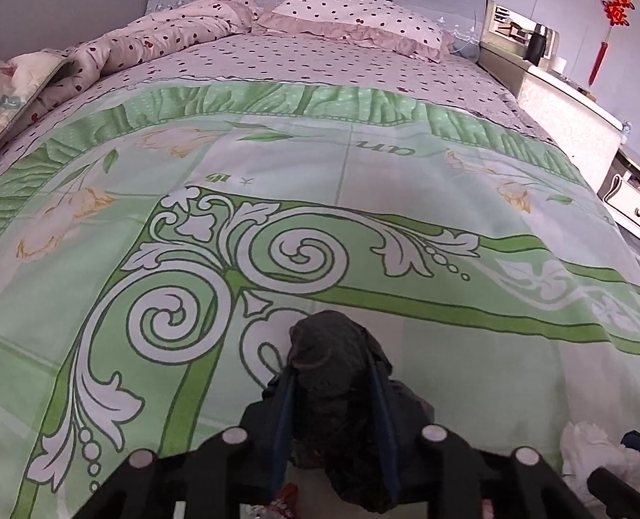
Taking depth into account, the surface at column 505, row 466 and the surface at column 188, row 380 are 14.8cm apart.
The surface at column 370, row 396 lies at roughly 9.8cm from the camera.
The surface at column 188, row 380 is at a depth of 14.5cm.
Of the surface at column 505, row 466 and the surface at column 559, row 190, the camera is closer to the surface at column 505, row 466.
